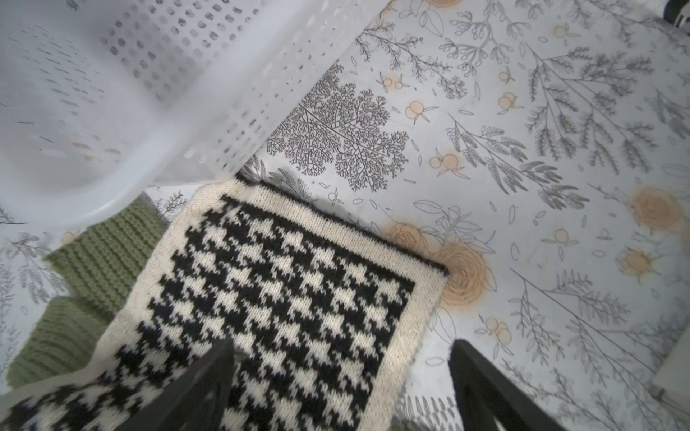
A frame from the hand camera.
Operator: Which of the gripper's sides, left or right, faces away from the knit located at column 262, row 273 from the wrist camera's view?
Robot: right
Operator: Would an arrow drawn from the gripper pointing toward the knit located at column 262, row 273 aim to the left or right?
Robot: left
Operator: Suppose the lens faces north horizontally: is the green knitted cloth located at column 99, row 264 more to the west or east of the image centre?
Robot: west
